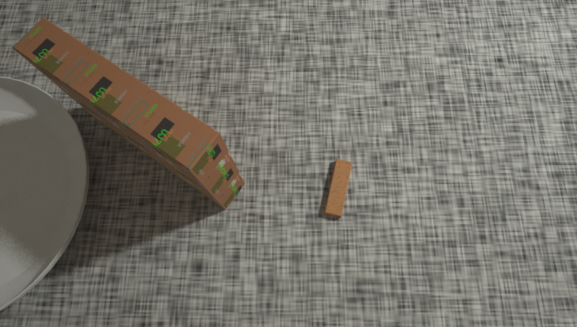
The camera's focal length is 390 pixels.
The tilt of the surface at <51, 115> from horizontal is 28°.
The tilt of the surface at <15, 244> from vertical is 90°.
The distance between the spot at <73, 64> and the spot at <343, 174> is 10.3 inches.
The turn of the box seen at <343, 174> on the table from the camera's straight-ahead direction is 17°.
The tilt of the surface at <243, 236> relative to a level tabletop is 0°.
